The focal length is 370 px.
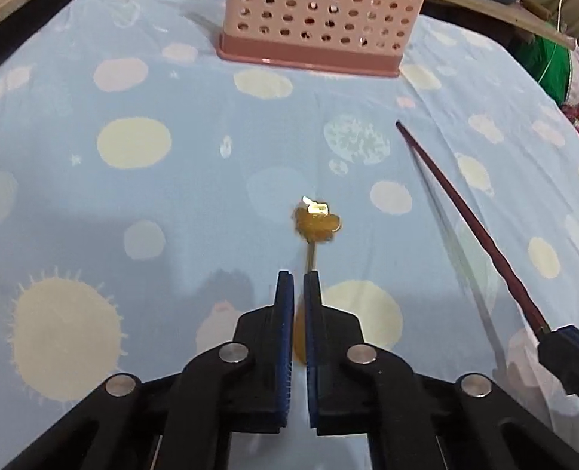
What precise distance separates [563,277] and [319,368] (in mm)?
235

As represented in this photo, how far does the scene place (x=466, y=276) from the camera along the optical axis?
206 millimetres

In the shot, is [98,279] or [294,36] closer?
[98,279]

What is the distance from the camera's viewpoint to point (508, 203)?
25.0 cm

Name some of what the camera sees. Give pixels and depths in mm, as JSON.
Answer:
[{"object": "blue tablecloth", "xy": [89, 168], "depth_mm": 205}, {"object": "holder", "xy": [322, 1], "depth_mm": 264}, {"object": "gold spoon", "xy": [316, 222], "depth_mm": 207}, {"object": "chopstick", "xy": [465, 216], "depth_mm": 225}]

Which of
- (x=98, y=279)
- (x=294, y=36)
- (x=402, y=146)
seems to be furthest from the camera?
(x=294, y=36)

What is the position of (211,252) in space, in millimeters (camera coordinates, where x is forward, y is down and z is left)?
(190, 10, 41)

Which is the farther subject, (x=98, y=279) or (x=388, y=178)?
(x=388, y=178)

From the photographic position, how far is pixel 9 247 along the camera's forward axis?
0.163m

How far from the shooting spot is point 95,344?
149mm

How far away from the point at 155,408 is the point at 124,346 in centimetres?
9.7

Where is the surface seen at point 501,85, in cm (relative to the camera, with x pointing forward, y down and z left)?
(38.5, -18.4, -27.3)

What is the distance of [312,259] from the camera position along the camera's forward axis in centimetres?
19.8

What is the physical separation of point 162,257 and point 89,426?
0.433ft

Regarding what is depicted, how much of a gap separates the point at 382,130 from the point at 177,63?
0.184 metres

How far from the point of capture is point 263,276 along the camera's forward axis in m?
0.188

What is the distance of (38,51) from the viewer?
0.269m

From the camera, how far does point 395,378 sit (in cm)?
7.2
